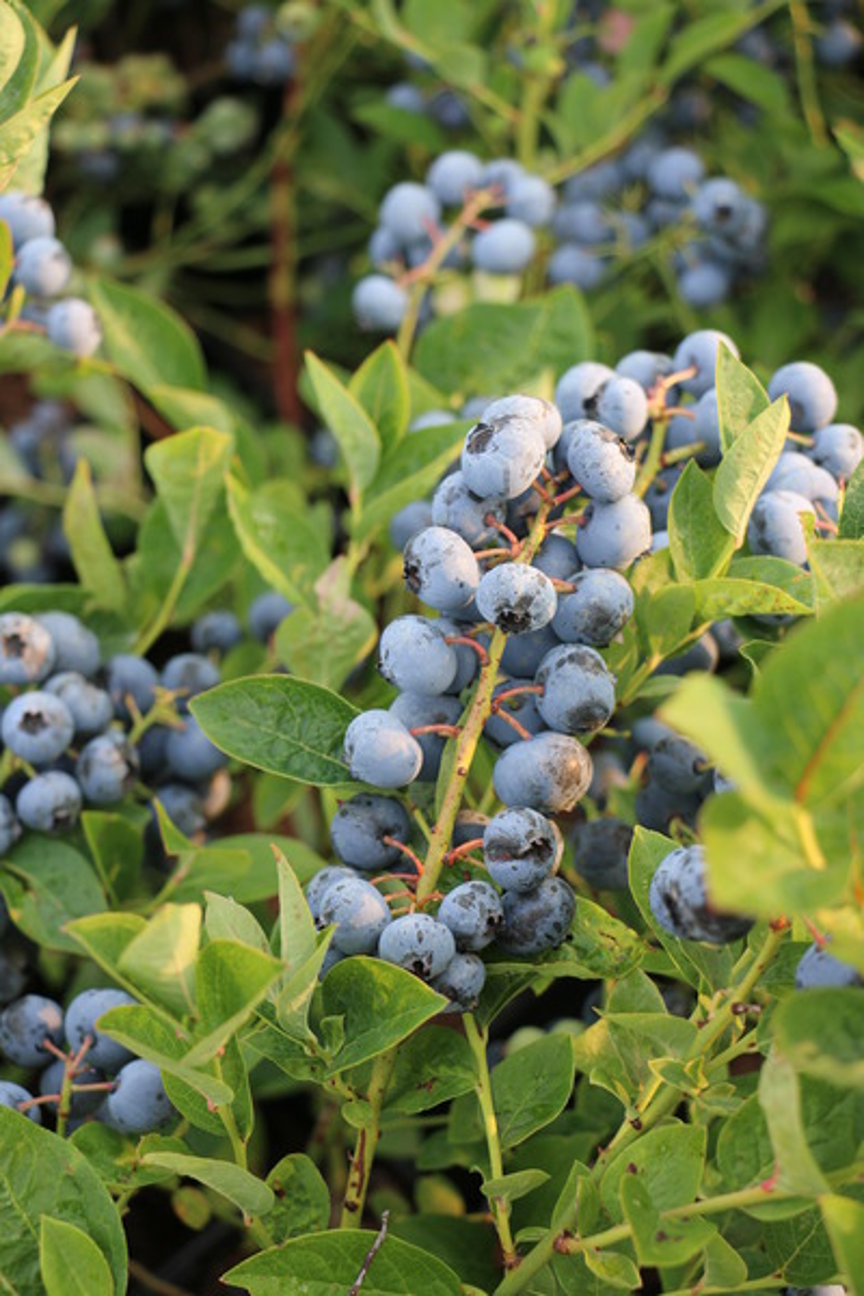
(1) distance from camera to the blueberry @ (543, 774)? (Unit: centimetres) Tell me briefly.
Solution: 32.3 cm.
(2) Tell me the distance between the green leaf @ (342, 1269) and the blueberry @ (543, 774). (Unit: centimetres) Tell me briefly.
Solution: 7.8 cm
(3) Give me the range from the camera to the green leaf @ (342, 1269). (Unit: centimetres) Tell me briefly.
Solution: It's roughly 31.7 cm from the lens.
